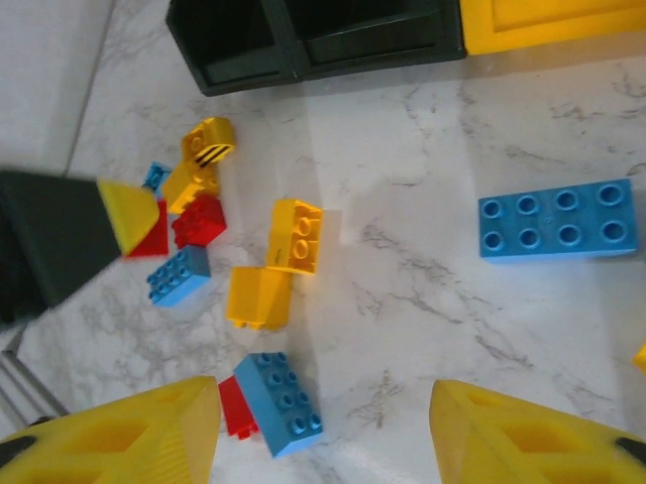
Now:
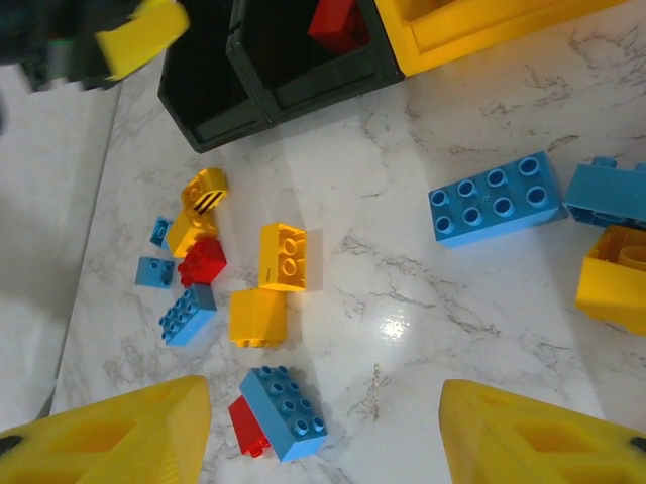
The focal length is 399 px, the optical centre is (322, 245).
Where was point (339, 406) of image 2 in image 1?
[339, 406]
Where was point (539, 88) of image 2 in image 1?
[630, 96]
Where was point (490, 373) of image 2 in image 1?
hidden
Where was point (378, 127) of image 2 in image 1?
[422, 106]
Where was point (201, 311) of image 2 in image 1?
[194, 276]
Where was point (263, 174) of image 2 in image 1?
[279, 135]
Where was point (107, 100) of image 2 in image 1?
[99, 10]
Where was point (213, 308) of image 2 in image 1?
[207, 273]
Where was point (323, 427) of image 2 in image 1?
[320, 424]
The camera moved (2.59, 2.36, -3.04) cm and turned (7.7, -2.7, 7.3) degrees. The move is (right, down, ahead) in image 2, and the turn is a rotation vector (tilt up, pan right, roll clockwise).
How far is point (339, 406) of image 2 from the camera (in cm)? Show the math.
Match in image 1: (339, 406)
Lens distortion: small
Corrected for the turn = (339, 406) rotated by (-7.7, 2.7, -7.3) degrees = (385, 468)
Disparity in y = 468 − 406 = 62 px
Pixels from centre = 468 − 245 = 223 px
Depth = (focal length × move down − pixels from centre × move ahead) ÷ disparity = (399 × 2.36 − 223 × (-3.04)) ÷ 62 = (941.64 − (-677.92)) ÷ 62 = 1619.56 ÷ 62 = 26.1 cm
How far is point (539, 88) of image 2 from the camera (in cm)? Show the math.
Match in image 1: (630, 96)
Lens distortion: small
Corrected for the turn = (630, 96) rotated by (-7.7, 2.7, -7.3) degrees = (627, 112)
Disparity in x = 627 − 539 = 88 px
Pixels from centre = 627 − 322 = 305 px
Depth = (focal length × move right − pixels from centre × move ahead) ÷ disparity = (399 × 2.59 − 305 × (-3.04)) ÷ 88 = (1033.41 − (-927.2)) ÷ 88 = 1960.61 ÷ 88 = 22.3 cm
